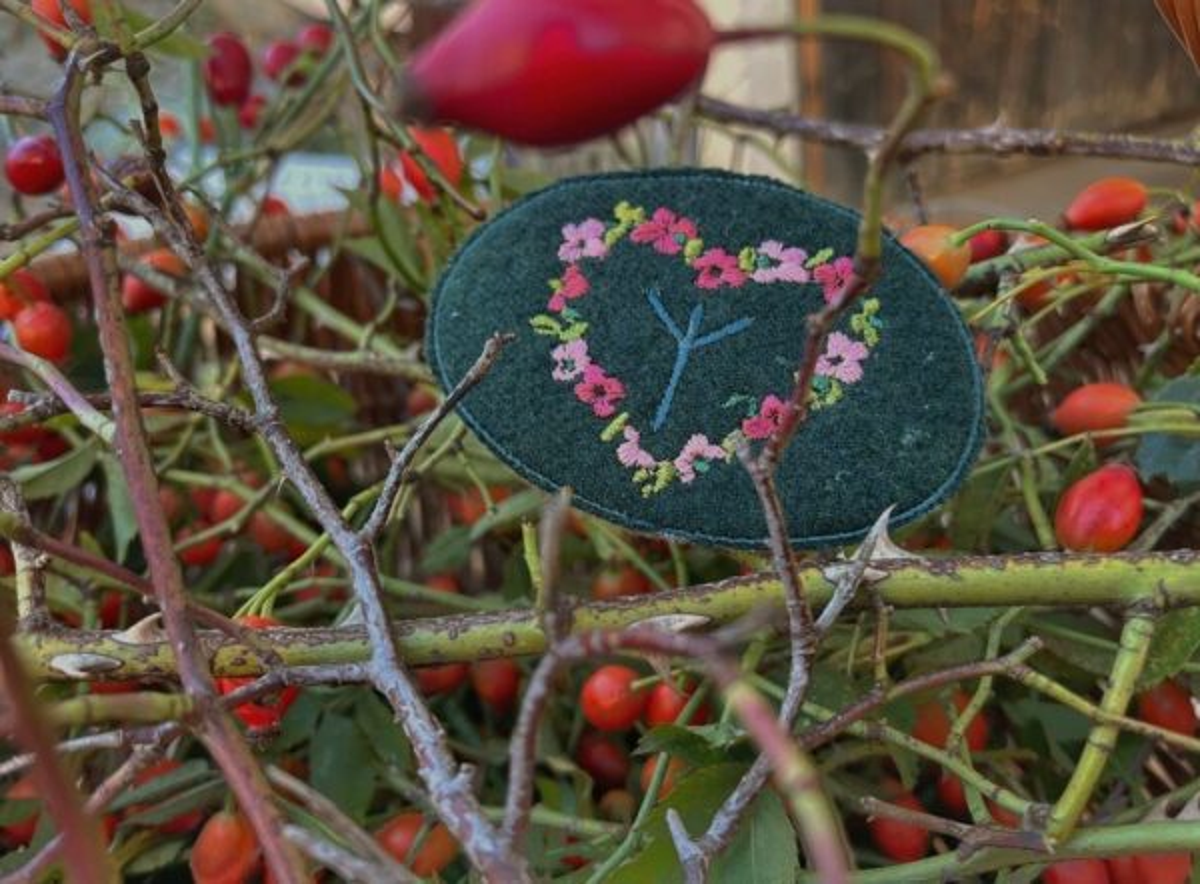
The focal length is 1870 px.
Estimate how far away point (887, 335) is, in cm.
32.3
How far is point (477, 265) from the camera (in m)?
0.338
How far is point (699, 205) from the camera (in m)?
0.340
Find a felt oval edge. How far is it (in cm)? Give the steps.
Location: (685, 535)
Edge pixels: (433, 303), (981, 439)
Size in the image = √((981 - 433)² + (439 - 303)²) = 565 px
True size ≈ 9.5 cm
Depth = focal length · true size / size in the image = 1870 · 9.5 / 565 = 31.4 cm
